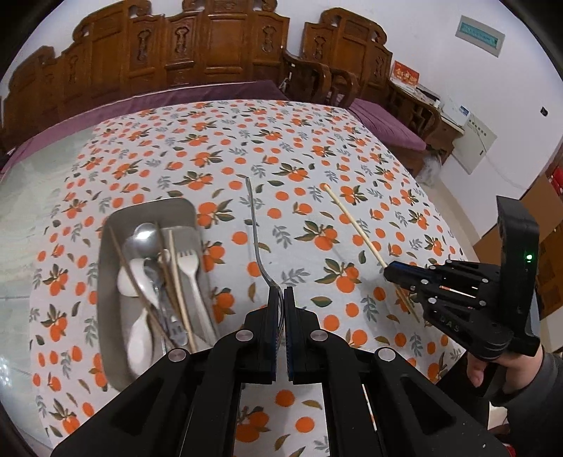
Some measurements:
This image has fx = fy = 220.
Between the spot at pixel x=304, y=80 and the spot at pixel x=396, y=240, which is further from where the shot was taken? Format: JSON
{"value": "spot at pixel x=304, y=80"}
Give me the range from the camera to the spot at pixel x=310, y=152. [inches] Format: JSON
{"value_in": 17.3}
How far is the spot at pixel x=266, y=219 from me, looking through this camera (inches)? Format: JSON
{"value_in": 12.3}
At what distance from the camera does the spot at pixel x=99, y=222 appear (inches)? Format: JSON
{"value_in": 9.9}
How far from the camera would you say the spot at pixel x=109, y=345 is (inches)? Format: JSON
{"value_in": 5.6}
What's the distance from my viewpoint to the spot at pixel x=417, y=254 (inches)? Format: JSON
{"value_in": 13.2}
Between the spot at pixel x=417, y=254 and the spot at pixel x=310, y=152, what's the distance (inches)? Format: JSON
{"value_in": 11.9}
